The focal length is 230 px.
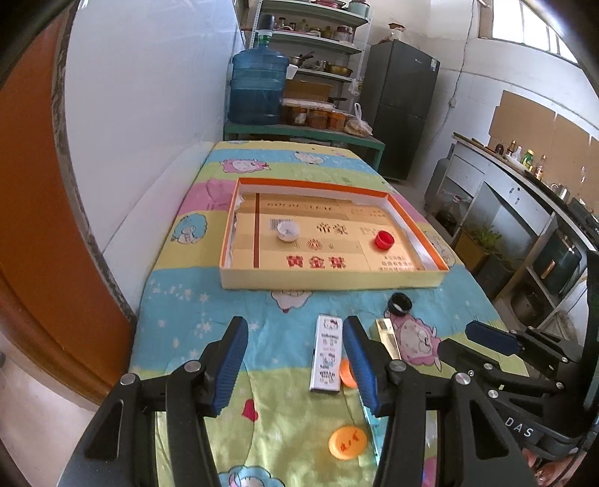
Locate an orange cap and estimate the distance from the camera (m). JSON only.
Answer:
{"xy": [348, 442], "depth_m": 0.135}

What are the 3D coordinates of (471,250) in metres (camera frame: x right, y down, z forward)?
(1.069, -0.069, 1.114)

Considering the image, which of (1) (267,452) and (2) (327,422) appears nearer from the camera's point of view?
(1) (267,452)

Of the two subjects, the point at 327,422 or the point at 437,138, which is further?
the point at 437,138

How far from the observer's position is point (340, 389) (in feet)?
0.588

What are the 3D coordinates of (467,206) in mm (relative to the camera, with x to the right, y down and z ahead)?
(1171, -383, 1231)

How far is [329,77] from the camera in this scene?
1.605 metres

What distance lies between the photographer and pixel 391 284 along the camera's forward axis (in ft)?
0.885

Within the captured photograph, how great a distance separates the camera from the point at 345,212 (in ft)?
1.295

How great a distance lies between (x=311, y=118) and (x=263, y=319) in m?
1.092

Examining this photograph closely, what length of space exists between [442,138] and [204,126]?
224.8cm

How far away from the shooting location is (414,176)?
86.05 inches

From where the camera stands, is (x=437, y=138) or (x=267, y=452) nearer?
(x=267, y=452)

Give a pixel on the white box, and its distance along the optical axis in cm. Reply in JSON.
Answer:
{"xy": [328, 352], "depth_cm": 19.5}

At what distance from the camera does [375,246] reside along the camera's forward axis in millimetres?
335

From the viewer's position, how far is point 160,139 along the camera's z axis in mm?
243

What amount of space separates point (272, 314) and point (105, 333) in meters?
0.168

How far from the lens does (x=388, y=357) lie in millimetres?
82
